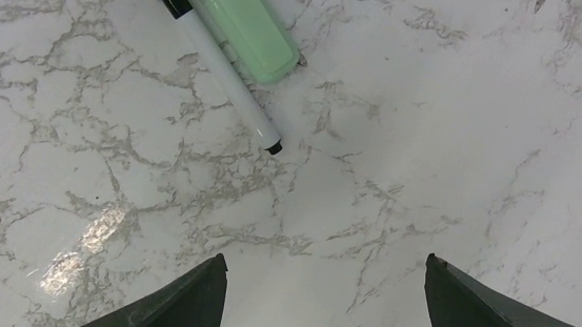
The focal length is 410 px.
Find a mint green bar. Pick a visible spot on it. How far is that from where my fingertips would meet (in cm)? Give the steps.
Where the fingertips would meet: at (324, 267), depth ~ 14.9 cm
Mint green bar: at (260, 41), depth ~ 17.2 cm
Ahead = object depth - fingertip depth = 17.2 - 14.9 = 2.3 cm
Right of the fingertips ~ -2.7 cm
Down from the fingertips ~ -9.2 cm
Straight-line distance = sqrt(ahead**2 + right**2 + down**2) = sqrt(2.3**2 + (-2.7)**2 + (-9.2)**2) = 9.9 cm
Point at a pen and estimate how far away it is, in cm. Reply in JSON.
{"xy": [258, 122], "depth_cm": 19.3}
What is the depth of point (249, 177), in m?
0.207
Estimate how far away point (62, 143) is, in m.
0.174
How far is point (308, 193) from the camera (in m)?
0.222
